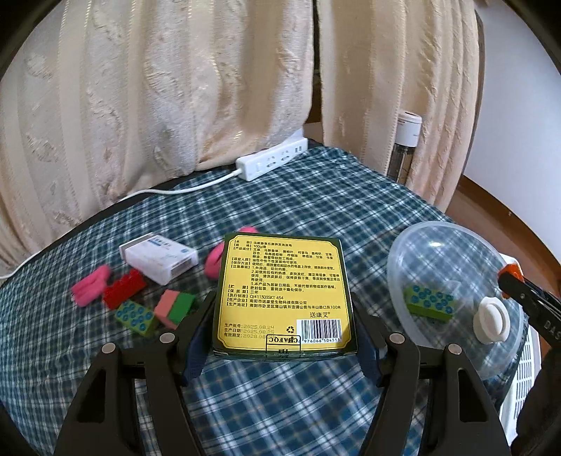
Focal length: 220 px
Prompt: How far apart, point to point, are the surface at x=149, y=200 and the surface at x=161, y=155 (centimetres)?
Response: 10.1 centimetres

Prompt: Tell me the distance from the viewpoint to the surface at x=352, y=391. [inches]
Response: 5.8 inches

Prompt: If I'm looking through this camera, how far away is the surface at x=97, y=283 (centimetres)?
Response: 21.7 centimetres

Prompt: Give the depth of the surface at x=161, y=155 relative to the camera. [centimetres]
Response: 35.4 centimetres

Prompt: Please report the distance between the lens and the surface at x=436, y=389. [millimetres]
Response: 50 millimetres

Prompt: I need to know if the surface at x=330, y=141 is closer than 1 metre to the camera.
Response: yep

